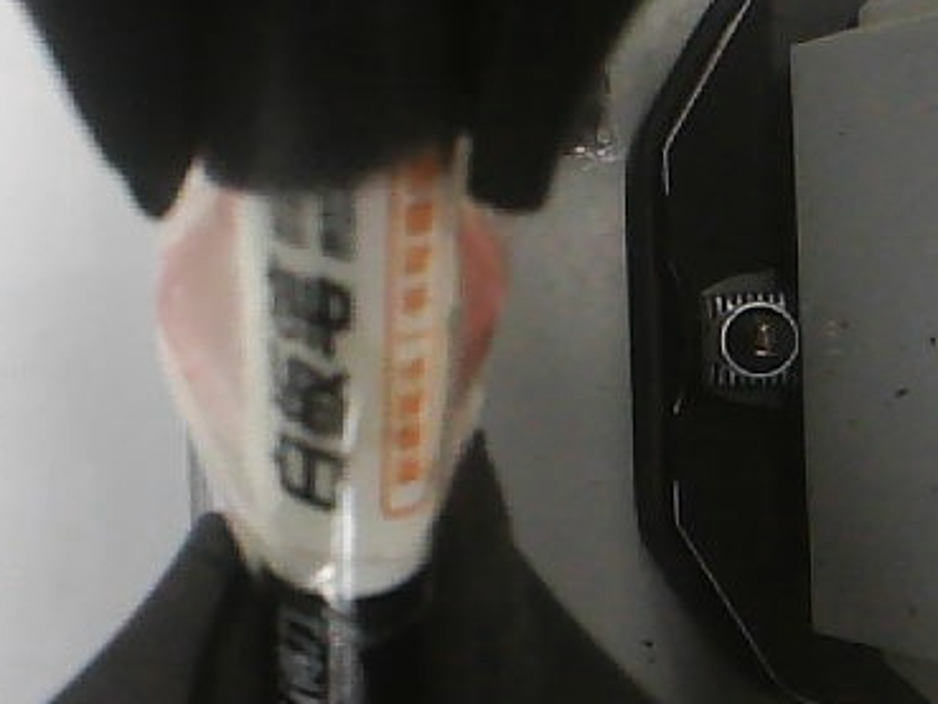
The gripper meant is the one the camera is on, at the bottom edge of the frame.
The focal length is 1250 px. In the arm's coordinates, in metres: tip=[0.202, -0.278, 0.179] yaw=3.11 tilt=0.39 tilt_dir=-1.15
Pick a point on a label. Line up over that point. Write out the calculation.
Label: pixel (339, 382)
Going straight down, the gripper lands at: (348, 683)
Offset right in the image: about 0.002 m
Offset up in the image: about 0.029 m
Image right, in the arm's axes = (cos(yaw), sin(yaw)) = (cos(3.11), sin(3.11)) = (-1.000, 0.032)
Image up, in the arm's axes = (-sin(yaw), cos(yaw)) = (-0.032, -1.000)
Move = offset right * image right + offset up * image up = 0.002 * (-1.000, 0.032) + 0.029 * (-0.032, -1.000) = (-0.003, -0.029) m
New position = tip + move = (0.202, -0.278) + (-0.003, -0.029) = (0.199, -0.307) m
Length of the move = sqrt((-0.003)^2 + (-0.029)^2) = 0.029 m
Lined up already (within 0.02 m)? 0.029 >= 0.02, so no
